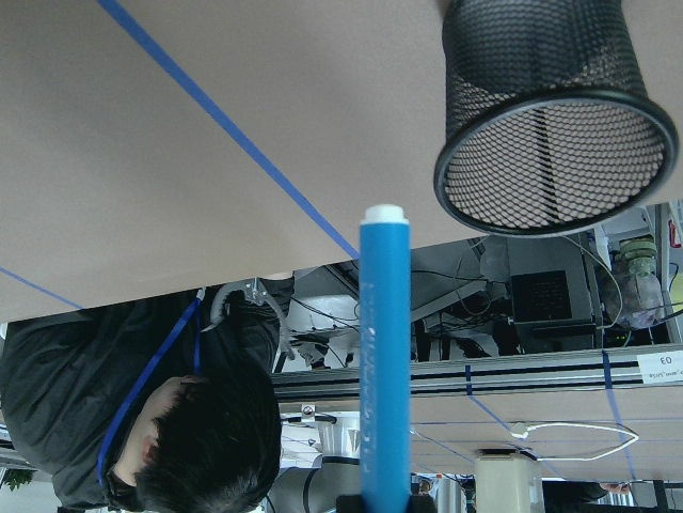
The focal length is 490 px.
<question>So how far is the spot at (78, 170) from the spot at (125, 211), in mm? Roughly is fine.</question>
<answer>57 mm</answer>
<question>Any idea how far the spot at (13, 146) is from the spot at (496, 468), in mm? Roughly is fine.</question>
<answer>1479 mm</answer>
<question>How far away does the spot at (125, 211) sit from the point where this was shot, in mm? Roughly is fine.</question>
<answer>435 mm</answer>
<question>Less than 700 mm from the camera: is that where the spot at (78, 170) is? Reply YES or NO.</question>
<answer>YES</answer>
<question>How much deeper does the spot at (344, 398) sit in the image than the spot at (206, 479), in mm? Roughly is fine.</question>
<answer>371 mm</answer>
